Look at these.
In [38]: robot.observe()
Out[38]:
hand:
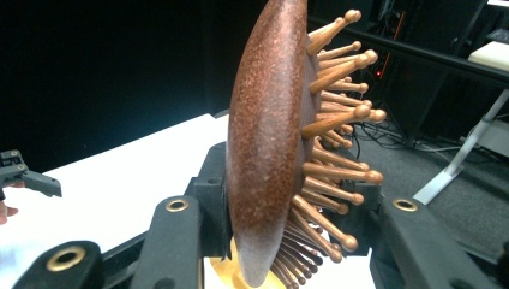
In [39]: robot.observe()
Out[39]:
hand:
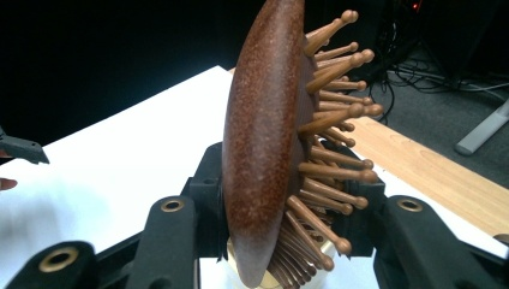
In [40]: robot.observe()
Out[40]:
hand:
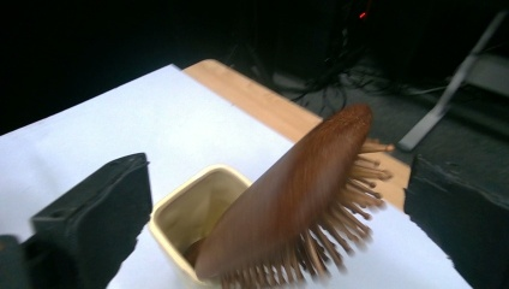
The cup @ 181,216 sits twenty-three centimetres from the camera.
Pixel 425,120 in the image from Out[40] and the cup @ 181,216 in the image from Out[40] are one hundred fifty-seven centimetres apart.
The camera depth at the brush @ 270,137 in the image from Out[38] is six centimetres.
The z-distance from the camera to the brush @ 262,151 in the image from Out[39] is six centimetres.
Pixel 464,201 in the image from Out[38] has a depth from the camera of one hundred thirty-seven centimetres.
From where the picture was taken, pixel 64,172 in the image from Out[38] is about forty-seven centimetres away.
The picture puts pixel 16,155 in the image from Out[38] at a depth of twenty-nine centimetres.
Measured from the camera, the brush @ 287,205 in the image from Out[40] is ten centimetres away.
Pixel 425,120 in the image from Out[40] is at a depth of one hundred forty-three centimetres.
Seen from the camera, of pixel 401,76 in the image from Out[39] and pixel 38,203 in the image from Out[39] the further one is pixel 401,76 in the image from Out[39].
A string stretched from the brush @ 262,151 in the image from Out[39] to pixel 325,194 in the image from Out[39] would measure three centimetres.
